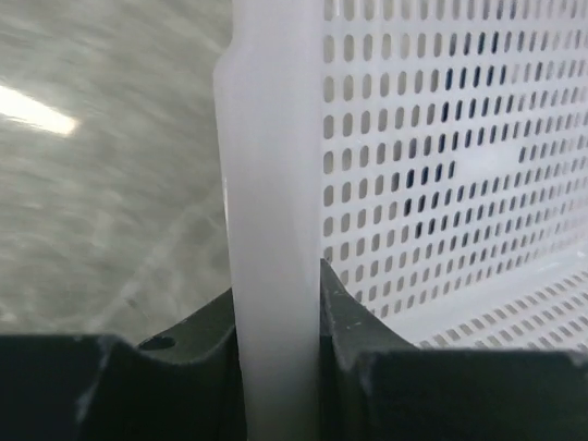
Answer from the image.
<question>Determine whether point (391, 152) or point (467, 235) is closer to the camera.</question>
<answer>Point (391, 152).</answer>
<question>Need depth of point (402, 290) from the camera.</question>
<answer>About 23.9 cm.</answer>
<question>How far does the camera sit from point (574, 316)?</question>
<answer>About 26.3 cm.</answer>
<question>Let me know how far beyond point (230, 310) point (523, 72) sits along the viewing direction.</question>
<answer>About 11.3 cm.</answer>
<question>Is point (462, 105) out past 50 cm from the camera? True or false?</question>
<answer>False.</answer>
